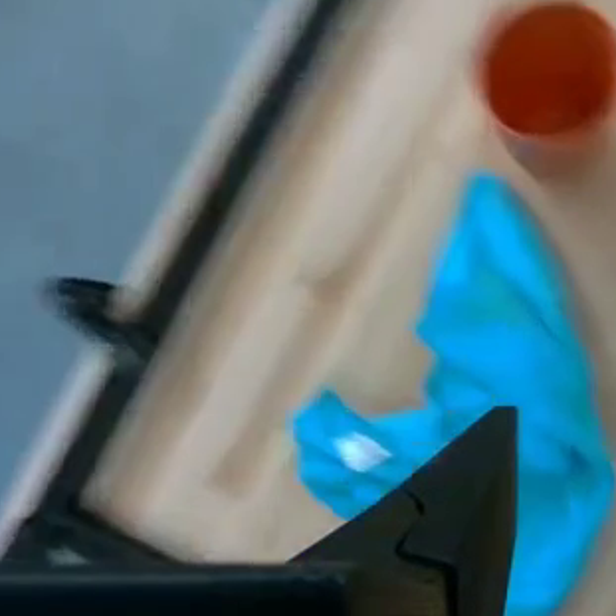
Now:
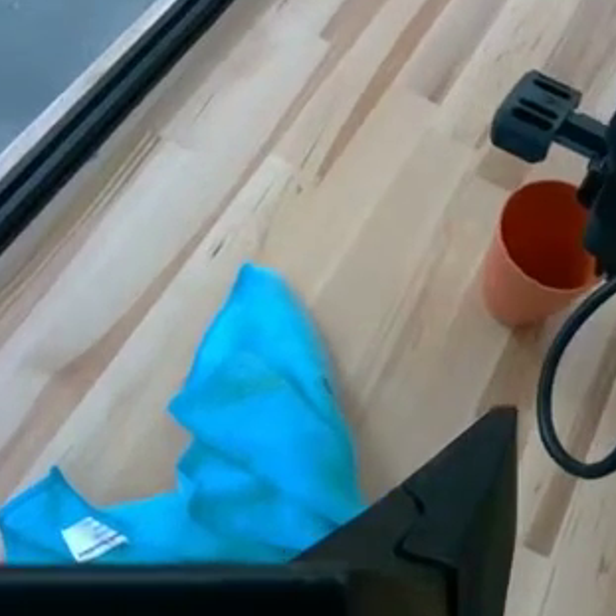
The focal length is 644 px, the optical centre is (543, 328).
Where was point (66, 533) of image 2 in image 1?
[343, 447]
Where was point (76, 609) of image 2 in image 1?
on the gripper
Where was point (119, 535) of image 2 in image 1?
[385, 451]
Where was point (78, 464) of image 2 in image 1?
[346, 376]
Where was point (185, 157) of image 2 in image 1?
[406, 53]
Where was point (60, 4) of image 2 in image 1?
out of view
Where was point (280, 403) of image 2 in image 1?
[516, 328]
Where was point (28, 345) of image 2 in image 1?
[293, 263]
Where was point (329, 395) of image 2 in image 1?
[564, 316]
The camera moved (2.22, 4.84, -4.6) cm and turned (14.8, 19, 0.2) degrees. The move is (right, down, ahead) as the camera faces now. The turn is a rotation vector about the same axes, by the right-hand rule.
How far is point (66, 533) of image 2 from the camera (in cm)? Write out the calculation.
In image 1: (343, 447)
Lens distortion: too large to triangulate
Depth ≈ 33.8 cm
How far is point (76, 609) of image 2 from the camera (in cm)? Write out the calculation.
In image 1: it moves with the camera, so can't triangulate
Depth ≈ 3.5 cm
